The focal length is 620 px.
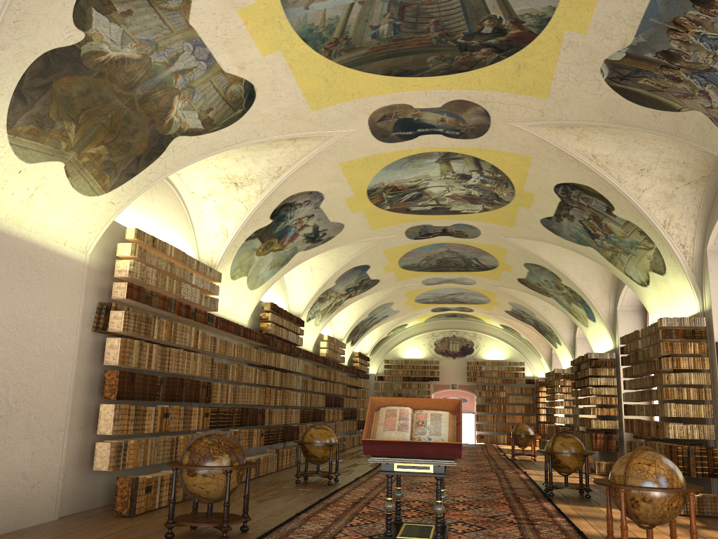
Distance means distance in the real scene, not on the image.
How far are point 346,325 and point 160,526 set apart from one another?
20708mm

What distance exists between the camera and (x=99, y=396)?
35.5 ft

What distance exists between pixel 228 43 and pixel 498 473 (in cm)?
1457

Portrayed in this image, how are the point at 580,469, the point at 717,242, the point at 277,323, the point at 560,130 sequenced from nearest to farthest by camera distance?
the point at 560,130 < the point at 717,242 < the point at 580,469 < the point at 277,323

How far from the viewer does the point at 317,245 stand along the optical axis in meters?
18.5

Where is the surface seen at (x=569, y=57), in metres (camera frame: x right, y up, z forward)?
(3.22, 3.42, 9.50)

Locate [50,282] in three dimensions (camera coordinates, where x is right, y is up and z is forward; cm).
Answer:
(-468, -1, 942)

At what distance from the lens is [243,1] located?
8.41 meters

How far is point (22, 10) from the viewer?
7.01 meters

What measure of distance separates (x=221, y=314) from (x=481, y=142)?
7781mm

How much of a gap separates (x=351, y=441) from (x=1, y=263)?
22.3m

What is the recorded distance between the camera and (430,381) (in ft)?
126

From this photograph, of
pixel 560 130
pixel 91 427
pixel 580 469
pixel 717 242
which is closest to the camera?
pixel 91 427

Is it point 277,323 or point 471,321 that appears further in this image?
point 471,321

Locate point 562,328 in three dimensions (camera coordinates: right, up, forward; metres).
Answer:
(9.23, -2.09, 28.17)

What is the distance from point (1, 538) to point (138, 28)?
6916 mm

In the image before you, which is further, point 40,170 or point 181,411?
point 181,411

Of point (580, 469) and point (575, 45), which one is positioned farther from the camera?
point (580, 469)

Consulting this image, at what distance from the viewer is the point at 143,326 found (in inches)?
435

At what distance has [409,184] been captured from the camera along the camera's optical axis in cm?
1594

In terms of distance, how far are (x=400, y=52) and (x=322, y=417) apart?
17613 millimetres

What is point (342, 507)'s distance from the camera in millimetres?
11420

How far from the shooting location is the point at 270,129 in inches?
460
